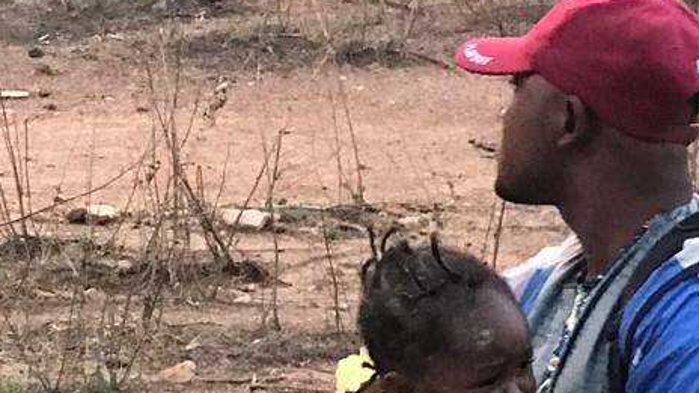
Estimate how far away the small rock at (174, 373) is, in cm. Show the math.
Edge pixels: (157, 380), (197, 366)
True span ≈ 15.2 cm
Apparent span = √((197 - 157)² + (380 - 366)²) = 42 px
Focal length ≈ 1870 px
Distance = focal length · true span / apparent span = 1870 · 15.2 / 42 = 676.8 cm
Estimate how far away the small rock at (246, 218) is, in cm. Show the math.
Edge pixels: (219, 217), (274, 221)
True span ≈ 25.8 cm
Apparent span = √((274 - 219)² + (221 - 217)²) = 55 px
Distance = focal length · true span / apparent span = 1870 · 25.8 / 55 = 877.2 cm
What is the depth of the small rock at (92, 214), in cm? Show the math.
Edge pixels: (64, 214), (121, 214)
True span ≈ 26.8 cm
Apparent span = 121 - 64 = 57 px
Distance = focal length · true span / apparent span = 1870 · 26.8 / 57 = 879.2 cm
